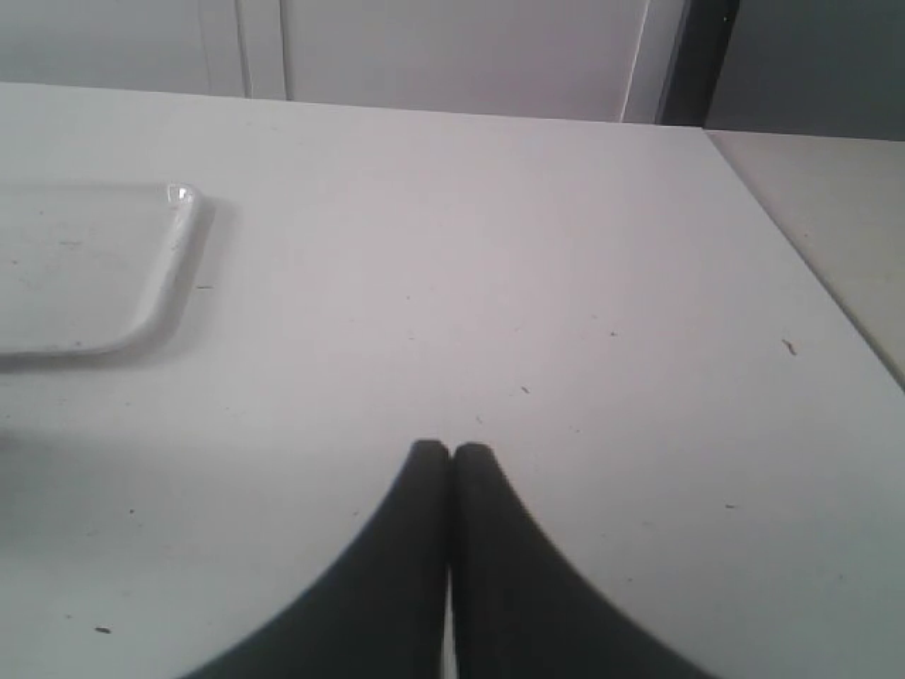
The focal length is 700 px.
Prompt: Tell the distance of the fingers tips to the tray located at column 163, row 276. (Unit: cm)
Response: 35.7

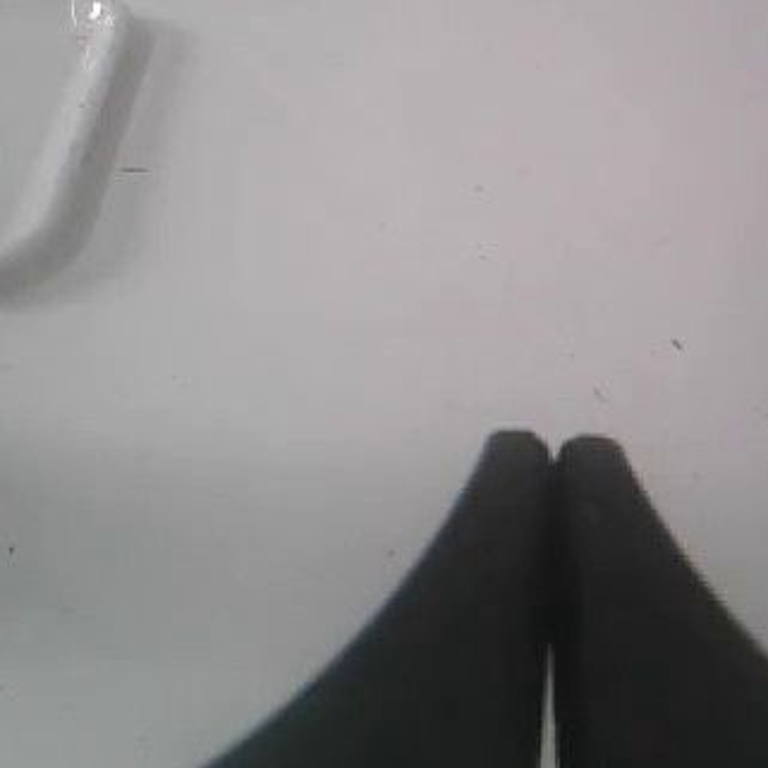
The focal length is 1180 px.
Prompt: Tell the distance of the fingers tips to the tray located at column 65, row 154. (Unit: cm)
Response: 35.6

